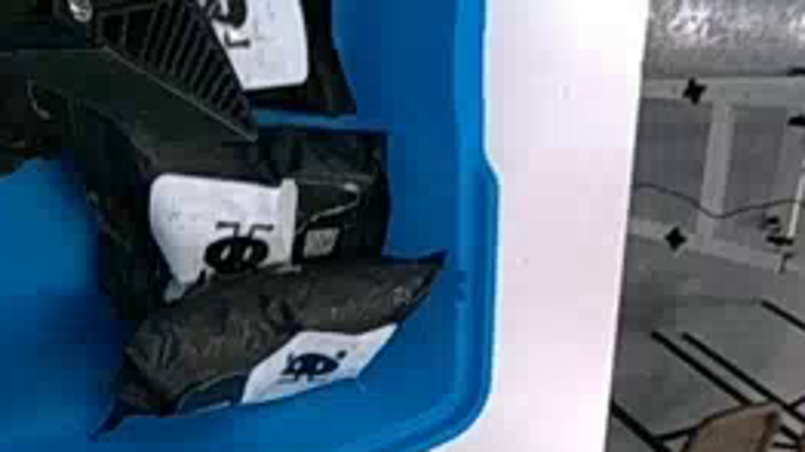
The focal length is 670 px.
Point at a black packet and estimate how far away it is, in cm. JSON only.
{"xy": [201, 345], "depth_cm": 22.3}
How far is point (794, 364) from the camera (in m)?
2.762
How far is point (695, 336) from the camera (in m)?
2.172
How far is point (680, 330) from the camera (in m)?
2.108
